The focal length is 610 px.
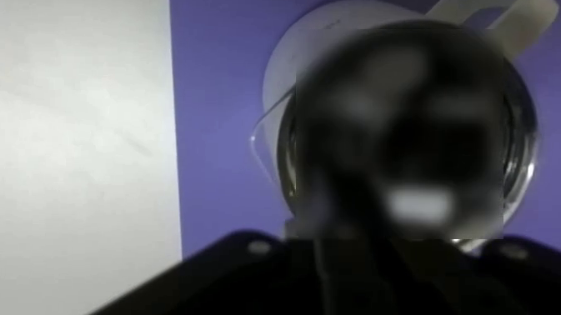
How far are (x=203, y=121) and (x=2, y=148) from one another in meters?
0.100

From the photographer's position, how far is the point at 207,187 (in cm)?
30.4

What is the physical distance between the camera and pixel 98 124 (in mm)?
291

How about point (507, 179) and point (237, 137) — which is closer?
point (507, 179)

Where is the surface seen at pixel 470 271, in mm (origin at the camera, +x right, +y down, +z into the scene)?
(34, 20, 112)

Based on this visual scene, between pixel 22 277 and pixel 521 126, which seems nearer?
pixel 521 126

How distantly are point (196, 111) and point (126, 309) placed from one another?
0.649 feet

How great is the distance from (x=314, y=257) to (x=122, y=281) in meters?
0.218

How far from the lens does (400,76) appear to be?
0.657ft

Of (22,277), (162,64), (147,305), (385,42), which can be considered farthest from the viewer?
(22,277)

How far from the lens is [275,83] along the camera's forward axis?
0.787ft

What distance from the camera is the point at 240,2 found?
27.7 centimetres

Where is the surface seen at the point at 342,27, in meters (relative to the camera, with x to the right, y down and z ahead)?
(0.021, -0.045, 0.212)

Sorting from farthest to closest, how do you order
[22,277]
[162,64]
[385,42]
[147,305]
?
1. [22,277]
2. [162,64]
3. [385,42]
4. [147,305]

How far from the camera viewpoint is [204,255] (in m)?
0.118

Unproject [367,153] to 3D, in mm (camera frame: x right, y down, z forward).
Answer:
(29, -1, 208)

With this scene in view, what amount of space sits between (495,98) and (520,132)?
1.4 centimetres

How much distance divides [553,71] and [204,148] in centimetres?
16.9

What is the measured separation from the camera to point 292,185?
205 millimetres

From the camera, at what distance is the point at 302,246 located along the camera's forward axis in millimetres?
133

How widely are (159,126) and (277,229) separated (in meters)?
0.080

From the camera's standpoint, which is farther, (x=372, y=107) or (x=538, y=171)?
(x=538, y=171)

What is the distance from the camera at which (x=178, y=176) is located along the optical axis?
0.301 m
